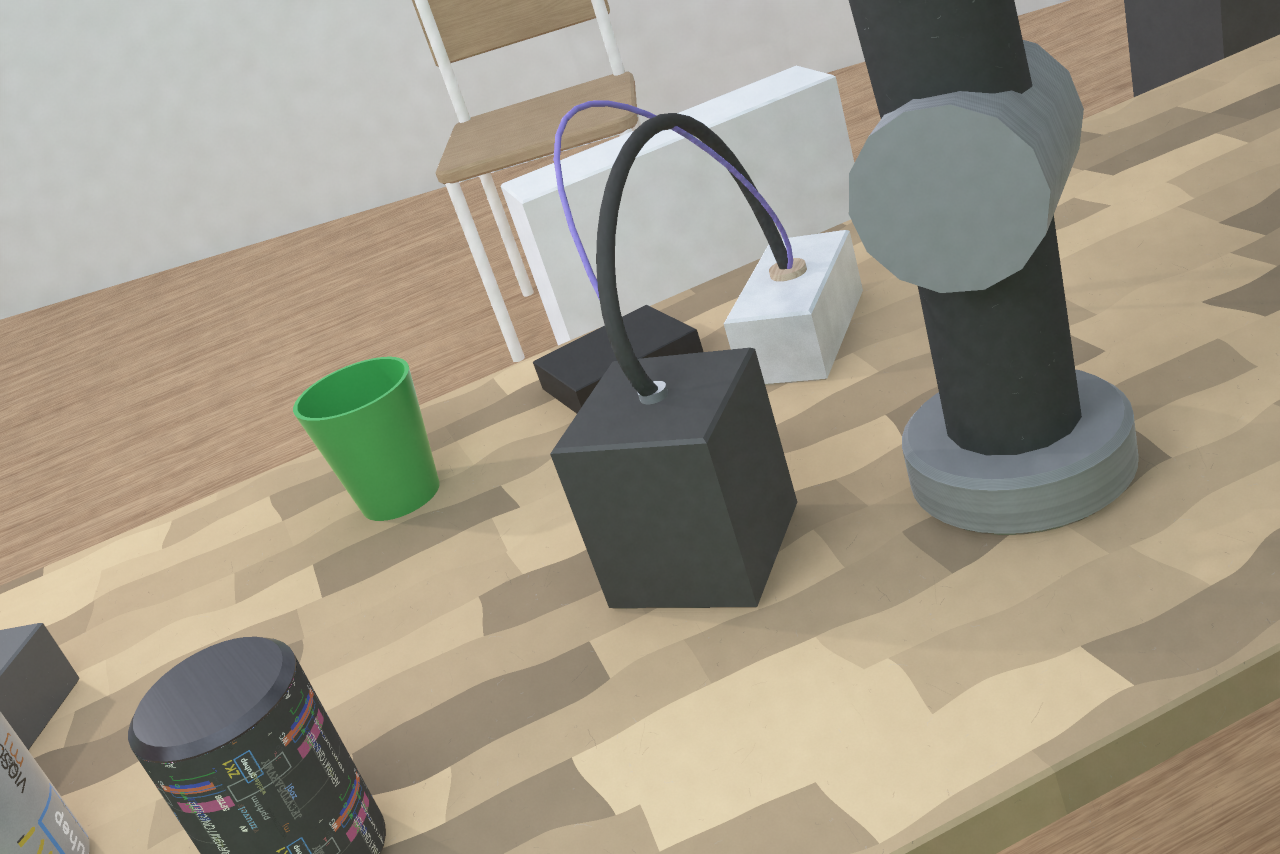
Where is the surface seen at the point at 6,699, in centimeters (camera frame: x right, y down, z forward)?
(-36.5, 15.7, 71.6)

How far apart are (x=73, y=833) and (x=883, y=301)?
2.021ft

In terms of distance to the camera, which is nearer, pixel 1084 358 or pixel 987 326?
pixel 987 326

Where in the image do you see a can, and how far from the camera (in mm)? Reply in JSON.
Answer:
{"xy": [253, 756], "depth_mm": 504}

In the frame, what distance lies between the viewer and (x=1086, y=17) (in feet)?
12.40

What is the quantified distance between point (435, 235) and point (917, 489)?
3.28m

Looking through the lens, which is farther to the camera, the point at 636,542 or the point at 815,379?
the point at 815,379

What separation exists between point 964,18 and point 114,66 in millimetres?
4069

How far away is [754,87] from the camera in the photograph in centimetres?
211.4

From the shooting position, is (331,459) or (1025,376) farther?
(331,459)

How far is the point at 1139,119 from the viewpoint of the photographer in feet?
3.48

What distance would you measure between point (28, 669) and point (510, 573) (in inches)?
11.45

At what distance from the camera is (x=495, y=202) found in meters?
3.01

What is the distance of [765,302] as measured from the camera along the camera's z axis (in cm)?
83.6

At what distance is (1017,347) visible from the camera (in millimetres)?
604

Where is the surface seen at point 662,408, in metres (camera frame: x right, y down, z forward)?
(0.011, -0.009, 0.634)

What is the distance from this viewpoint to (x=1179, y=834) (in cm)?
128.1

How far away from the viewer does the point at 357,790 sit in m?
0.56
